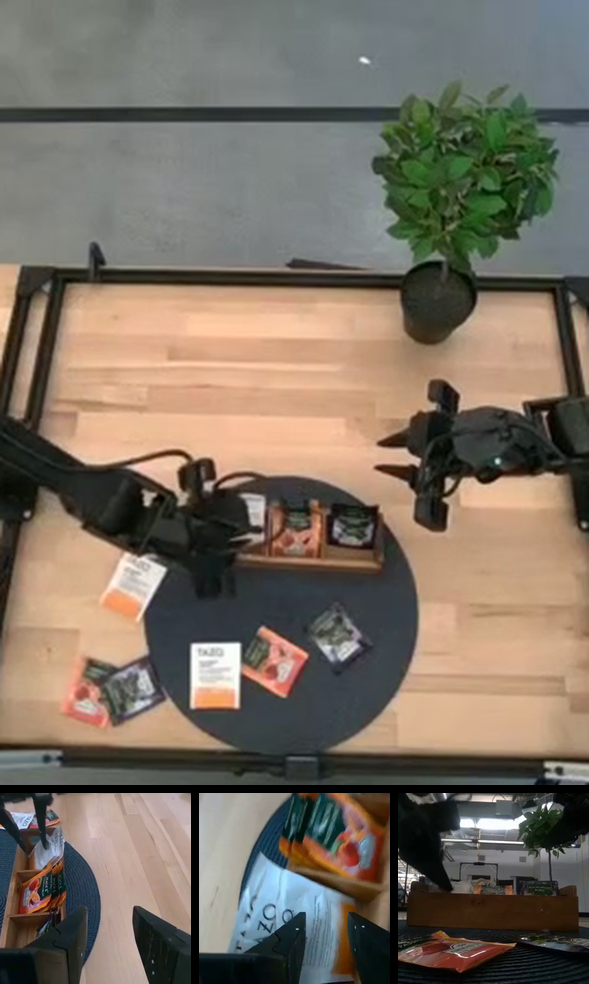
Operator: Left or right of the claw is the white sachet at column 289, row 910?
Robot: left
